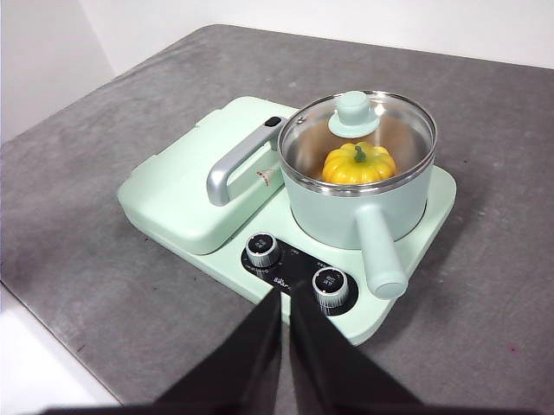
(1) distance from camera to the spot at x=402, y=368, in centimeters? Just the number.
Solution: 36.8
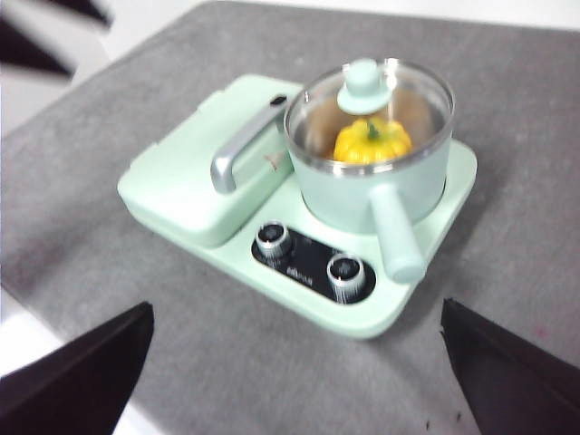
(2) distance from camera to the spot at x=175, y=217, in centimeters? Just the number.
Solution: 42.8
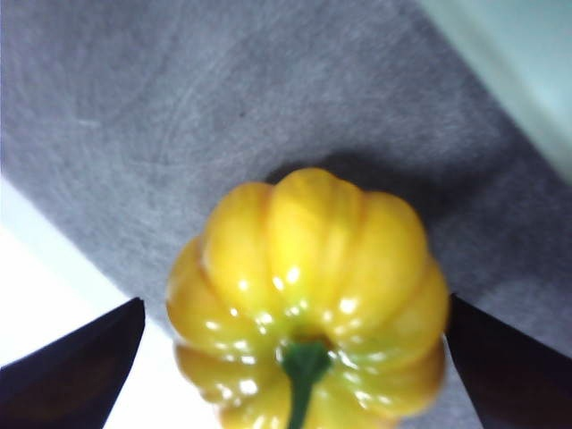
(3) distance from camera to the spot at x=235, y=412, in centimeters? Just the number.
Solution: 10.4
